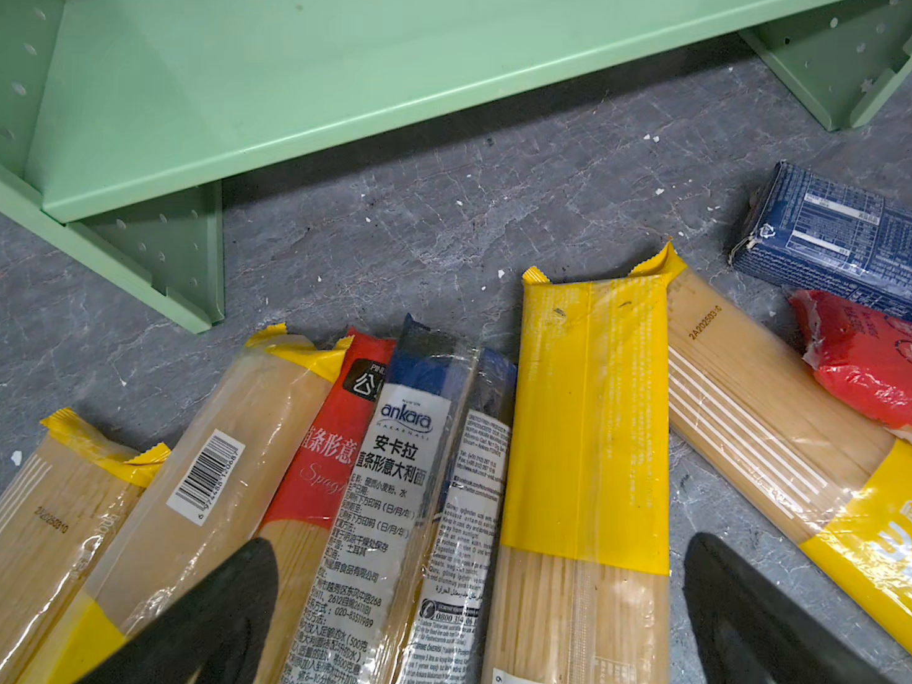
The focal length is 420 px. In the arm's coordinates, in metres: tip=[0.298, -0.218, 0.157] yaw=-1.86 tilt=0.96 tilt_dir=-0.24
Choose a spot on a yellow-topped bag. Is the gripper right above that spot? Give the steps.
Yellow-topped bag: pixel (578, 611)
Spot straight below the gripper: (494, 567)
Error right in the picture: about 0.037 m
Error up in the picture: about -0.017 m
Picture right, in the arm's axes = (cos(yaw), sin(yaw)) = (cos(-1.86), sin(-1.86)) = (-0.285, -0.958)
Picture up, in the arm's axes = (-sin(yaw), cos(yaw)) = (0.958, -0.285)
Move = error right * picture right + error up * picture up = 0.037 * (-0.285, -0.958) + (-0.017) * (0.958, -0.285) = (-0.027, -0.031) m
New position = tip + move = (0.298, -0.218) + (-0.027, -0.031) = (0.271, -0.249) m
Length of the move = sqrt((-0.027)^2 + (-0.031)^2) = 0.041 m
Lined up (within 0.02 m)? 0.041 >= 0.02, so no
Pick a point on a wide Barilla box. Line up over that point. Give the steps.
Wide Barilla box: pixel (830, 237)
Spot straight below the gripper: (494, 567)
Error right in the picture: about 0.208 m
Error up in the picture: about 0.162 m
Picture right, in the arm's axes = (cos(yaw), sin(yaw)) = (cos(-1.86), sin(-1.86)) = (-0.285, -0.958)
Picture up, in the arm's axes = (-sin(yaw), cos(yaw)) = (0.958, -0.285)
Move = error right * picture right + error up * picture up = 0.208 * (-0.285, -0.958) + 0.162 * (0.958, -0.285) = (0.096, -0.245) m
New position = tip + move = (0.298, -0.218) + (0.096, -0.245) = (0.394, -0.463) m
Length of the move = sqrt(0.096^2 + (-0.245)^2) = 0.263 m
Lined up before the move (within 0.02 m)? 0.263 >= 0.02, so no
